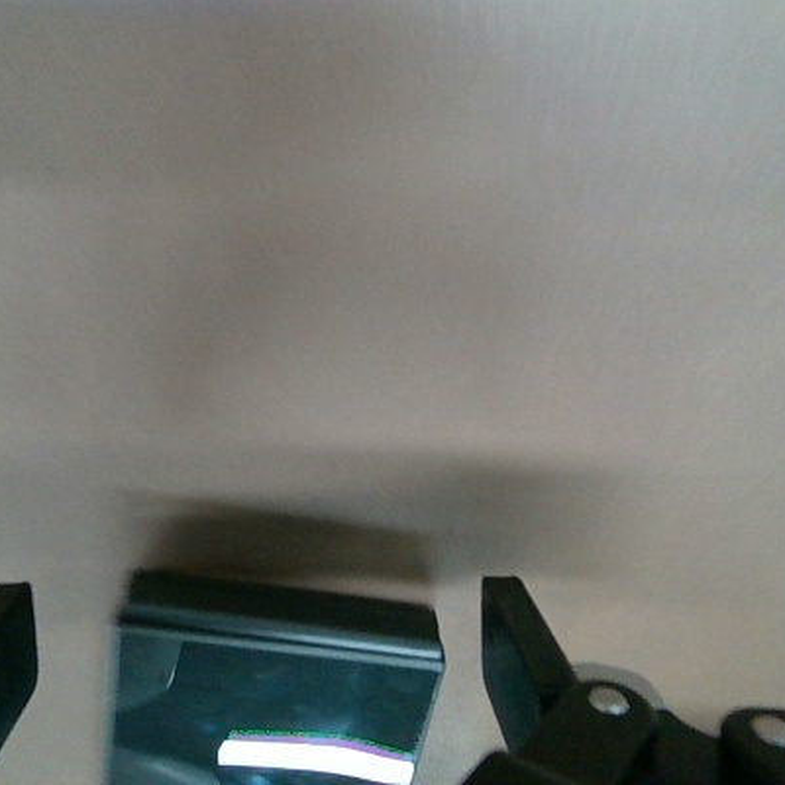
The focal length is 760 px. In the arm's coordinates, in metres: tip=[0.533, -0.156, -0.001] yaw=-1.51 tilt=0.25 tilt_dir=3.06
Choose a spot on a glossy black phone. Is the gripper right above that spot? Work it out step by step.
Glossy black phone: at (275, 687)
Spot straight below the gripper: (259, 593)
Gap right in the picture ≈ 0.004 m
Gap up in the picture ≈ -0.009 m
Picture right, in the arm's axes = (cos(yaw), sin(yaw)) = (cos(-1.51), sin(-1.51)) = (0.061, -0.998)
Picture up, in the arm's axes = (-sin(yaw), cos(yaw)) = (0.998, 0.061)
Move = gap right × picture right + gap up × picture up = 0.004 × (0.061, -0.998) + (-0.009) × (0.998, 0.061) = (-0.009, -0.005) m
Goal = tip + move = (0.533, -0.156) + (-0.009, -0.005) = (0.524, -0.161) m
Length of the move = √((-0.009)² + (-0.005)²) = 0.010 m
Lined up (within 0.02 m)? 0.010 < 0.02, so yes
